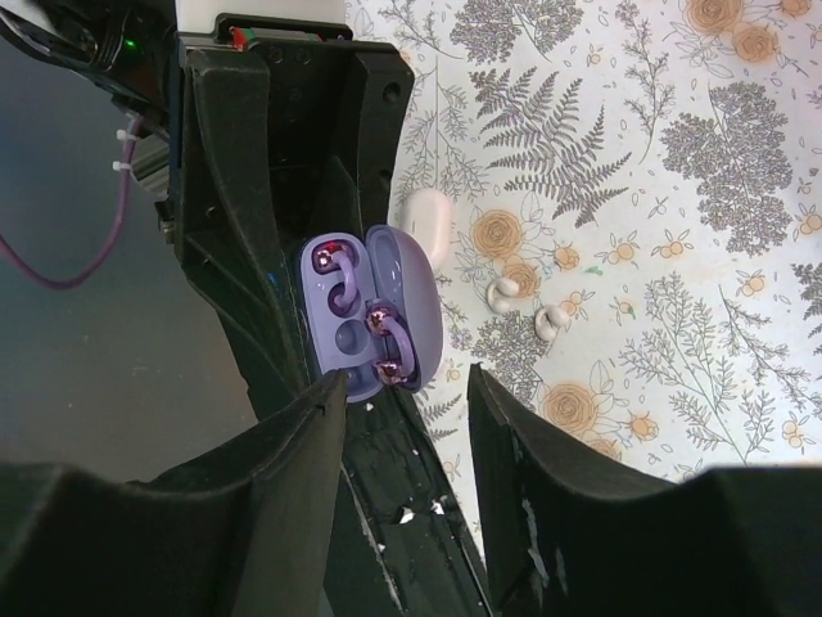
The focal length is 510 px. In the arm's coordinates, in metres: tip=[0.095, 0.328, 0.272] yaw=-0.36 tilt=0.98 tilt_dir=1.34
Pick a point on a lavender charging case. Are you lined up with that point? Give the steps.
Lavender charging case: at (392, 269)
Where the gripper would land if lowered vertically: (424, 376)
Error right in the picture ≈ -0.010 m
Error up in the picture ≈ 0.037 m
Picture right, in the arm's axes = (cos(yaw), sin(yaw)) = (cos(-0.36), sin(-0.36)) = (0.936, -0.352)
Picture up, in the arm's axes = (-sin(yaw), cos(yaw)) = (0.352, 0.936)
Move = error right * picture right + error up * picture up = -0.010 * (0.936, -0.352) + 0.037 * (0.352, 0.936) = (0.004, 0.038) m
Goal = tip + move = (0.095, 0.328) + (0.004, 0.038) = (0.099, 0.366) m
Distance to move = sqrt(0.004^2 + 0.038^2) = 0.038 m
Lined up (within 0.02 m)? 0.038 >= 0.02, so no
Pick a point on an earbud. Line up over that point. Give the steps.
Earbud: at (504, 286)
Where the gripper would land if lowered vertically: (424, 376)
Error right in the picture ≈ 0.026 m
Error up in the picture ≈ 0.064 m
Picture right, in the arm's axes = (cos(yaw), sin(yaw)) = (cos(-0.36), sin(-0.36)) = (0.936, -0.352)
Picture up, in the arm's axes = (-sin(yaw), cos(yaw)) = (0.352, 0.936)
Move = error right * picture right + error up * picture up = 0.026 * (0.936, -0.352) + 0.064 * (0.352, 0.936) = (0.047, 0.051) m
Goal = tip + move = (0.095, 0.328) + (0.047, 0.051) = (0.142, 0.379) m
Distance to move = sqrt(0.047^2 + 0.051^2) = 0.069 m
Lined up before the move (within 0.02 m)? 0.069 >= 0.02, so no
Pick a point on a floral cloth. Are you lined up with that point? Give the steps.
Floral cloth: at (623, 148)
Where the gripper would land if lowered vertically: (424, 376)
Error right in the picture ≈ 0.119 m
Error up in the picture ≈ 0.171 m
Picture right, in the arm's axes = (cos(yaw), sin(yaw)) = (cos(-0.36), sin(-0.36)) = (0.936, -0.352)
Picture up, in the arm's axes = (-sin(yaw), cos(yaw)) = (0.352, 0.936)
Move = error right * picture right + error up * picture up = 0.119 * (0.936, -0.352) + 0.171 * (0.352, 0.936) = (0.172, 0.118) m
Goal = tip + move = (0.095, 0.328) + (0.172, 0.118) = (0.267, 0.446) m
Distance to move = sqrt(0.172^2 + 0.118^2) = 0.209 m
Lined up (within 0.02 m)? 0.209 >= 0.02, so no
